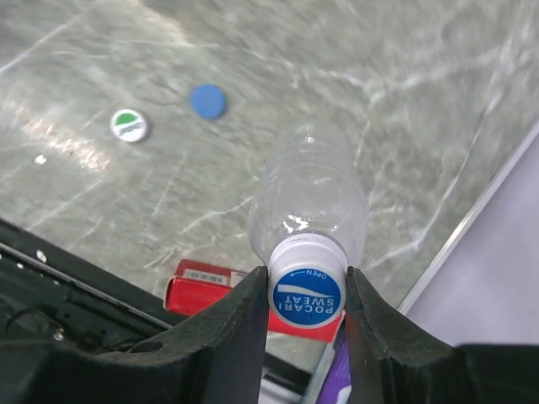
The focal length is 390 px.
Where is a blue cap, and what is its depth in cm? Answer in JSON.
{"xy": [207, 99], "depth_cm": 38.1}
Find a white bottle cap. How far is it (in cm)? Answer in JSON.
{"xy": [307, 265], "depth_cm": 13.0}
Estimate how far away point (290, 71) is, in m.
0.397
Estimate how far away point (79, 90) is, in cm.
36.5
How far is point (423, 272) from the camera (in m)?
0.491
